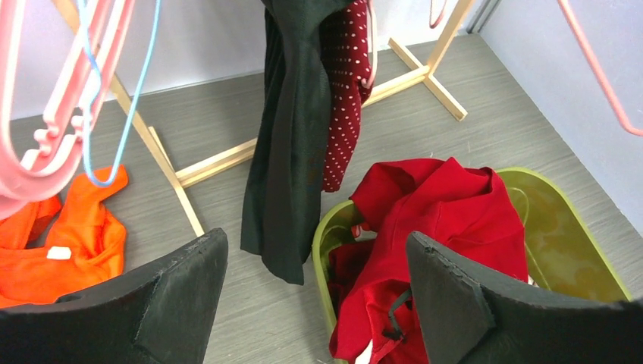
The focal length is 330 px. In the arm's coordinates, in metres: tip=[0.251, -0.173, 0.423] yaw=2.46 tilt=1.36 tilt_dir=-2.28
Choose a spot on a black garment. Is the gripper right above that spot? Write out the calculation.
Black garment: pixel (282, 202)
Where the gripper would land: (286, 318)
Offset right in the image ≈ -0.016 m
Offset up in the image ≈ 0.074 m
Image right, in the arm's axes = (cos(yaw), sin(yaw)) = (cos(2.46), sin(2.46)) = (-0.777, 0.630)
Image up, in the arm's axes = (-sin(yaw), cos(yaw)) = (-0.630, -0.777)
Move = offset right × image right + offset up × image up = -0.016 × (-0.777, 0.630) + 0.074 × (-0.630, -0.777) = (-0.034, -0.068) m
New position = tip + move = (0.251, -0.173) + (-0.034, -0.068) = (0.217, -0.241) m
Distance to move = √((-0.034)² + (-0.068)²) = 0.076 m
Lined up (within 0.02 m)? 0.076 ≥ 0.02, so no
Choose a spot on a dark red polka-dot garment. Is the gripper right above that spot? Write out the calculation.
Dark red polka-dot garment: pixel (342, 29)
Where the gripper would land: (286, 318)
Offset right in the image ≈ 0.031 m
Offset up in the image ≈ 0.230 m
Image right, in the arm's axes = (cos(yaw), sin(yaw)) = (cos(2.46), sin(2.46)) = (-0.777, 0.630)
Image up, in the arm's axes = (-sin(yaw), cos(yaw)) = (-0.630, -0.777)
Move = offset right × image right + offset up × image up = 0.031 × (-0.777, 0.630) + 0.230 × (-0.630, -0.777) = (-0.169, -0.159) m
New position = tip + move = (0.251, -0.173) + (-0.169, -0.159) = (0.082, -0.332) m
Distance to move = √((-0.169)² + (-0.159)²) = 0.232 m
Lined up (within 0.02 m)? 0.232 ≥ 0.02, so no
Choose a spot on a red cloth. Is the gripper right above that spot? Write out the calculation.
Red cloth: pixel (438, 199)
Where the gripper would land: (286, 318)
Offset right in the image ≈ 0.156 m
Offset up in the image ≈ 0.102 m
Image right, in the arm's axes = (cos(yaw), sin(yaw)) = (cos(2.46), sin(2.46)) = (-0.777, 0.630)
Image up, in the arm's axes = (-sin(yaw), cos(yaw)) = (-0.630, -0.777)
Move = offset right × image right + offset up × image up = 0.156 × (-0.777, 0.630) + 0.102 × (-0.630, -0.777) = (-0.185, 0.019) m
New position = tip + move = (0.251, -0.173) + (-0.185, 0.019) = (0.066, -0.154) m
Distance to move = √((-0.185)² + 0.019²) = 0.186 m
Lined up (within 0.02 m)? 0.186 ≥ 0.02, so no
